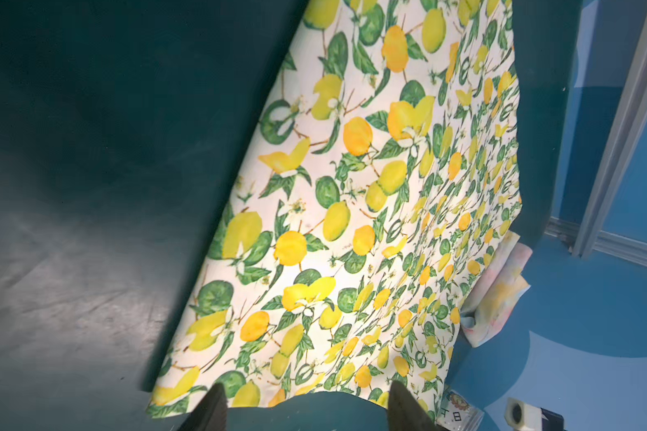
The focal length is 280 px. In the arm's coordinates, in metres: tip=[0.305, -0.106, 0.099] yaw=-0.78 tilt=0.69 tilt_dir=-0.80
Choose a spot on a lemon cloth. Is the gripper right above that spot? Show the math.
Lemon cloth: pixel (374, 205)
Where the gripper would land: (220, 267)
Offset right in the image ≈ 0.120 m
Offset up in the image ≈ -0.001 m
Image right, in the arm's axes = (cos(yaw), sin(yaw)) = (cos(-0.78), sin(-0.78)) = (0.711, -0.703)
Image up, in the arm's axes = (-sin(yaw), cos(yaw)) = (0.703, 0.711)
Move = offset right * image right + offset up * image up = 0.120 * (0.711, -0.703) + (-0.001) * (0.703, 0.711) = (0.085, -0.085) m
Goal = tip + move = (0.305, -0.106) + (0.085, -0.085) = (0.390, -0.191) m
Distance to move = sqrt(0.085^2 + (-0.085)^2) = 0.120 m
Lined up (within 0.02 m)? 0.120 >= 0.02, so no
